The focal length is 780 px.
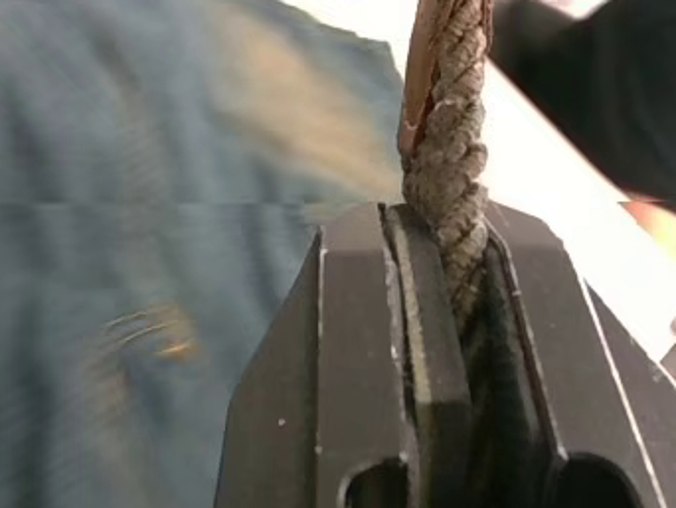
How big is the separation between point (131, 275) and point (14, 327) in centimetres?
4.6

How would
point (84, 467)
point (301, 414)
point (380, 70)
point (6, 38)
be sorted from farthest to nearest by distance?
point (380, 70) > point (6, 38) > point (84, 467) > point (301, 414)

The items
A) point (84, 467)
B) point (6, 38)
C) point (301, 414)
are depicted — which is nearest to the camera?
point (301, 414)

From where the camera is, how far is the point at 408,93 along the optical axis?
8.6 cm

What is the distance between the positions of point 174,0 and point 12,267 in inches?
10.23

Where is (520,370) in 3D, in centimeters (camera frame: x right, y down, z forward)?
(1.4, 0.9, 6.2)

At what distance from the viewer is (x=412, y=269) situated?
0.238ft

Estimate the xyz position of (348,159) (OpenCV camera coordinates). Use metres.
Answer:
(0.006, -0.052, 0.431)

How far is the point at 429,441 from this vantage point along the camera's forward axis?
62 millimetres

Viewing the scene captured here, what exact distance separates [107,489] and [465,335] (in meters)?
0.148

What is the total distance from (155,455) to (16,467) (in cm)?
3.5

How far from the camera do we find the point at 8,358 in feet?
0.669

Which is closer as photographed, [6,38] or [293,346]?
[293,346]

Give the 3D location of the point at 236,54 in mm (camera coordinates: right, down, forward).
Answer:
(-57, -112, 436)

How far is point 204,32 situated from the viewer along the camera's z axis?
1.413ft

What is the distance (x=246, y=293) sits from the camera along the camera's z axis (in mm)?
284

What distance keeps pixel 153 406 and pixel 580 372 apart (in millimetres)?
176

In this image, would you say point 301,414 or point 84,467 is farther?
point 84,467

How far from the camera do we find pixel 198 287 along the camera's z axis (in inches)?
10.58

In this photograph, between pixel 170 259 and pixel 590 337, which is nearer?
pixel 590 337

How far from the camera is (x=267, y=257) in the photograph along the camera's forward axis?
30.9cm

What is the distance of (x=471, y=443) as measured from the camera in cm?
6.4
